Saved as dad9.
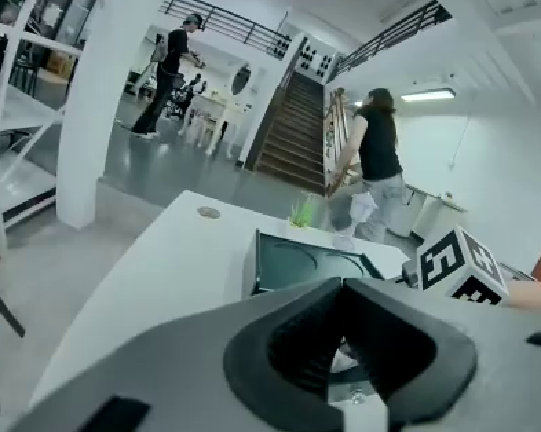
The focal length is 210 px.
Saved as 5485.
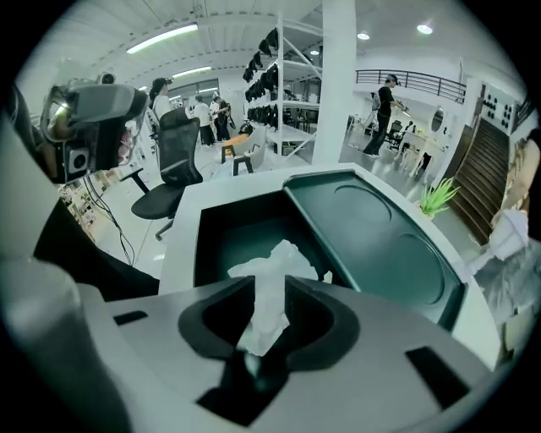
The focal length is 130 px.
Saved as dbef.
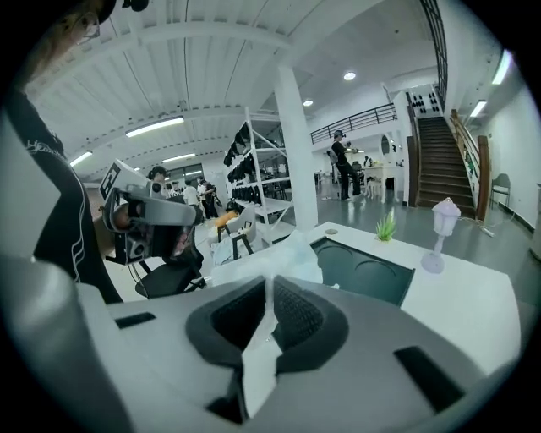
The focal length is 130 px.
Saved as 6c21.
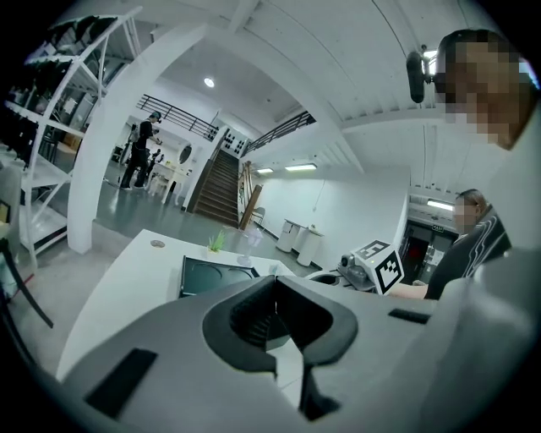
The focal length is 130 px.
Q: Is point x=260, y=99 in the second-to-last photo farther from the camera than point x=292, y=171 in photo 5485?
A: yes
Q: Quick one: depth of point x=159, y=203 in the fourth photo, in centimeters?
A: around 215 centimetres
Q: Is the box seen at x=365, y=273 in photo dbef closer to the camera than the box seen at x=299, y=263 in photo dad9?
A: yes
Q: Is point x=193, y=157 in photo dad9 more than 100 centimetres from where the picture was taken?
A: yes
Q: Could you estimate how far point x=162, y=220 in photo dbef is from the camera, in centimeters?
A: around 13 centimetres
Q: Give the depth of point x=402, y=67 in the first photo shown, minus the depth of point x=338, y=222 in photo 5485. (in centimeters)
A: 217 centimetres
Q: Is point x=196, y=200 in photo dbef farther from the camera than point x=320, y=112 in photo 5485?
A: yes
